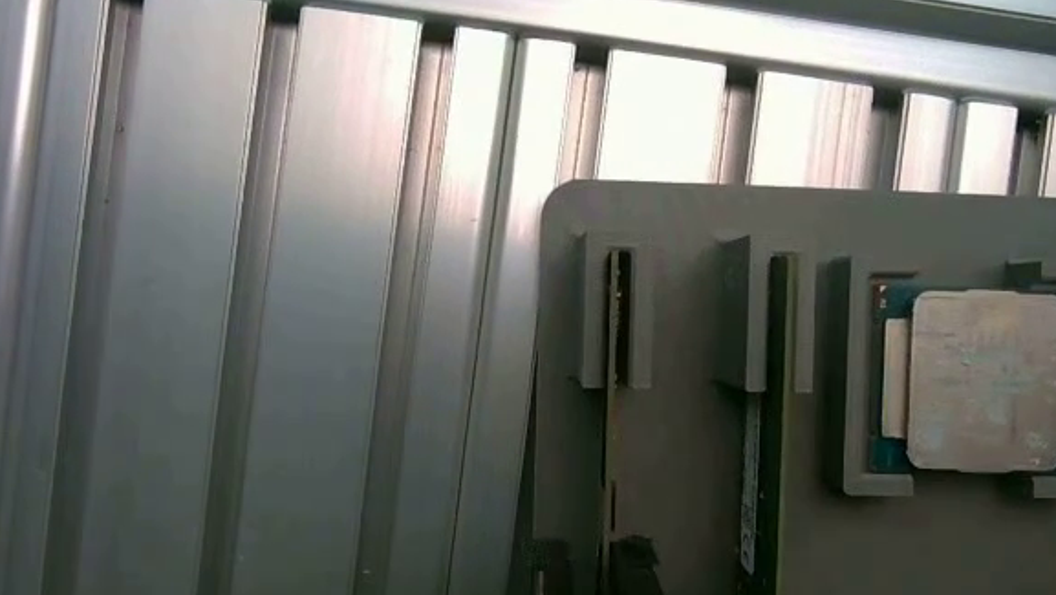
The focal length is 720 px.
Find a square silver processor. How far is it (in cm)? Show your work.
Position in the image: (992, 372)
Endpoints: (990, 472), (994, 292)
Size in the image = sqrt((994 - 990)^2 + (472 - 292)^2) = 180 px
Physical size: about 4.3 cm
Depth = focal length * physical size / size in the image = 720 * 4.3 / 180 = 17.2 cm
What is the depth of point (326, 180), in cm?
18.6
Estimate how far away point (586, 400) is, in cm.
18.2
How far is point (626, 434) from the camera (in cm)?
18.1
